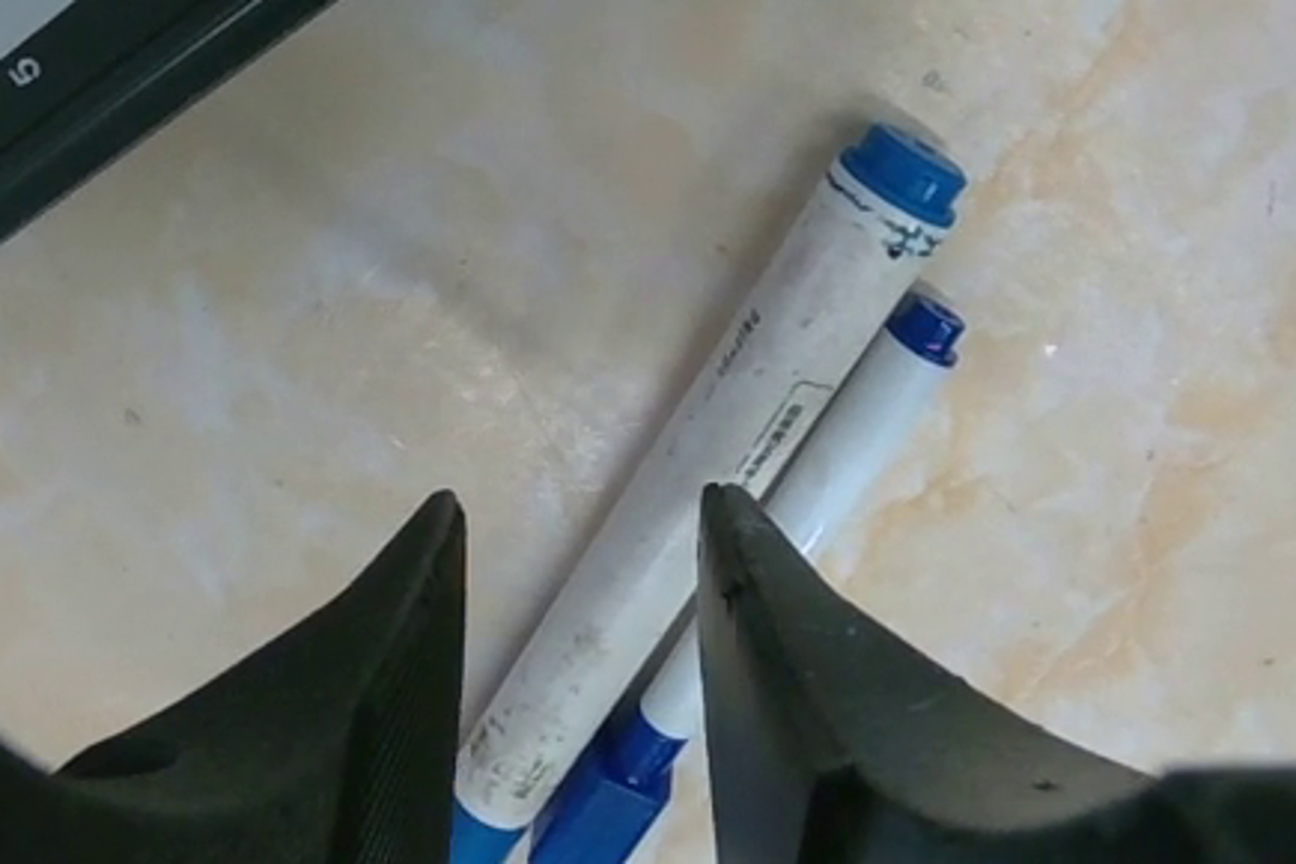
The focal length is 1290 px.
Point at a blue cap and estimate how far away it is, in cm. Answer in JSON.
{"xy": [889, 159], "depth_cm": 14.5}
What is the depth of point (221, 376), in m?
0.178
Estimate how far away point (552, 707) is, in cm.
17.7
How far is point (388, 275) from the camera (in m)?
0.169
